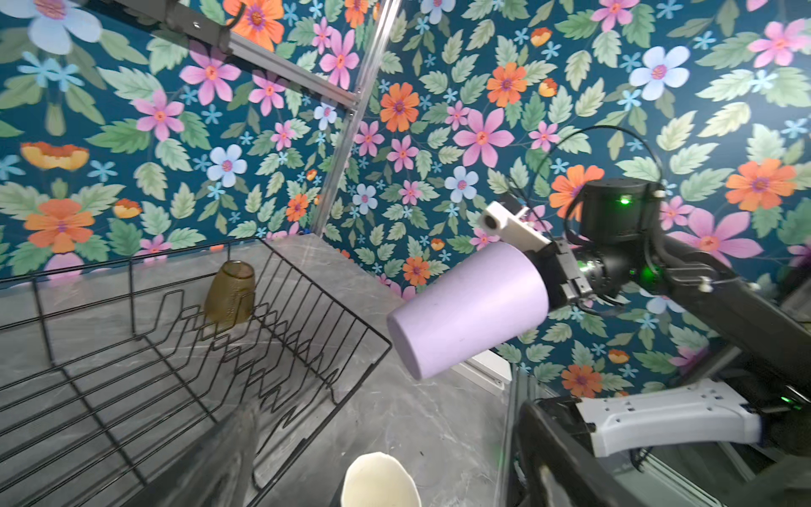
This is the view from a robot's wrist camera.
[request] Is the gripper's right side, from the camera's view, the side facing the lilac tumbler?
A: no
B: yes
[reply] B
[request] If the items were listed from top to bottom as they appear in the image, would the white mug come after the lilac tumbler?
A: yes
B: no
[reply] A
